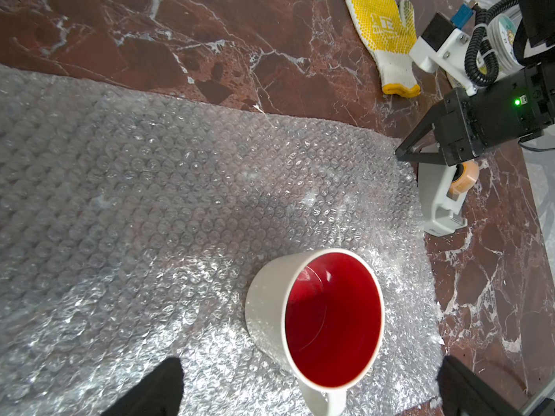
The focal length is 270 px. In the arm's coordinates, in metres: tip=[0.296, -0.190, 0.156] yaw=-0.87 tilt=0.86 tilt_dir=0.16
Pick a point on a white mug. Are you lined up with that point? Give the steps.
White mug: pixel (318, 312)
Going straight down, the gripper lands at: (218, 324)
Gap right in the image ≈ 0.089 m
Gap up in the image ≈ 0.005 m
Image right, in the arm's axes = (cos(yaw), sin(yaw)) = (cos(-0.87), sin(-0.87)) = (0.645, -0.764)
Image up, in the arm's axes = (-sin(yaw), cos(yaw)) = (0.764, 0.645)
Move = gap right × image right + gap up × image up = 0.089 × (0.645, -0.764) + 0.005 × (0.764, 0.645) = (0.061, -0.065) m
New position = tip + move = (0.296, -0.190) + (0.061, -0.065) = (0.357, -0.255) m
Length of the move = √(0.061² + (-0.065)²) = 0.089 m
Lined up (within 0.02 m)? 0.089 ≥ 0.02, so no
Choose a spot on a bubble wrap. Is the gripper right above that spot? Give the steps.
Bubble wrap: pixel (117, 209)
Going straight down, the gripper lands at: (218, 324)
Gap right in the image ≈ -0.078 m
Gap up in the image ≈ 0.079 m
Image right, in the arm's axes = (cos(yaw), sin(yaw)) = (cos(-0.87), sin(-0.87)) = (0.645, -0.764)
Image up, in the arm's axes = (-sin(yaw), cos(yaw)) = (0.764, 0.645)
Move = gap right × image right + gap up × image up = -0.078 × (0.645, -0.764) + 0.079 × (0.764, 0.645) = (0.010, 0.111) m
New position = tip + move = (0.296, -0.190) + (0.010, 0.111) = (0.306, -0.079) m
Length of the move = √(0.010² + 0.111²) = 0.111 m
Lined up (within 0.02 m)? 0.111 ≥ 0.02, so no
